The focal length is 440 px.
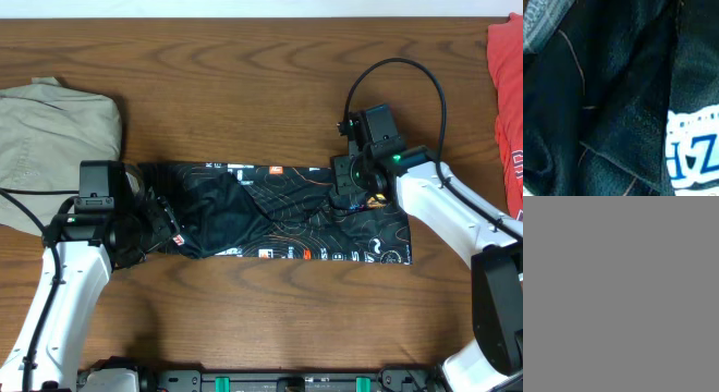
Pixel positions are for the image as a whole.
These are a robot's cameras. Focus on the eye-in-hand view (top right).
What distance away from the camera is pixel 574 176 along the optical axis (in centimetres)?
13.6

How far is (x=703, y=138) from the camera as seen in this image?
0.418 feet

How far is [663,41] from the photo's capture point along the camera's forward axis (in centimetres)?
13.2

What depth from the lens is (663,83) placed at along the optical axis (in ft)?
0.425

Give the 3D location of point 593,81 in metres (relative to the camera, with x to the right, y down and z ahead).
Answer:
(-0.007, -0.005, 0.137)

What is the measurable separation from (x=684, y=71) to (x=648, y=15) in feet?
0.070

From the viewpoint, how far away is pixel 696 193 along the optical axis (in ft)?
0.417

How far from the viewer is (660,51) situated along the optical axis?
132mm

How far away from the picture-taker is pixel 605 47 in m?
0.136

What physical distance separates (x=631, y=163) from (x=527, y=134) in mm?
30

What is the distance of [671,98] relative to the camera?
5.01 inches

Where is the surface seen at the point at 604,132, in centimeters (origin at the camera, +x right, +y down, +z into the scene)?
(-0.4, 1.0, 13.4)

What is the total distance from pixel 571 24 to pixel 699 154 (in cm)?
5.3

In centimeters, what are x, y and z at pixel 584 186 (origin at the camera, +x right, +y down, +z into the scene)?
(-1.1, 2.8, 14.0)

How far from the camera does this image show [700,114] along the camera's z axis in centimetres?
12.8
